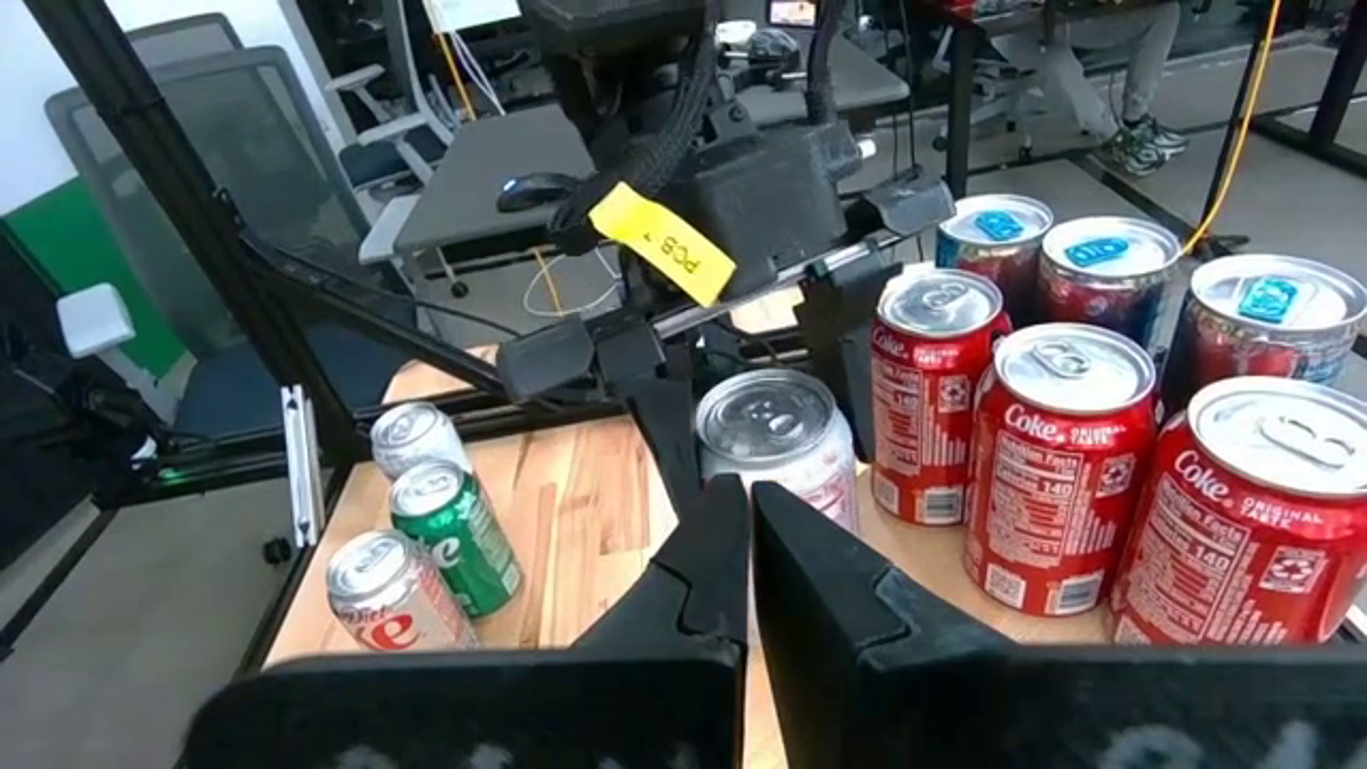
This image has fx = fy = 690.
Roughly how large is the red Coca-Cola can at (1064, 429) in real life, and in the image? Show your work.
Actual span ≈ 12.6 cm
Edge pixels: (1042, 613), (1078, 324)
Span in the image = sqrt((1078 - 1042)^2 + (613 - 324)^2) = 291 px
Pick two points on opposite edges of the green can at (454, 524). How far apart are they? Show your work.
Actual span ≈ 12.6 cm
Edge pixels: (410, 471), (512, 594)
Span in the image = sqrt((512 - 410)^2 + (594 - 471)^2) = 160 px
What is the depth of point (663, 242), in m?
0.189
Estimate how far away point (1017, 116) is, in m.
3.130
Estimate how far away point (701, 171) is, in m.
0.192
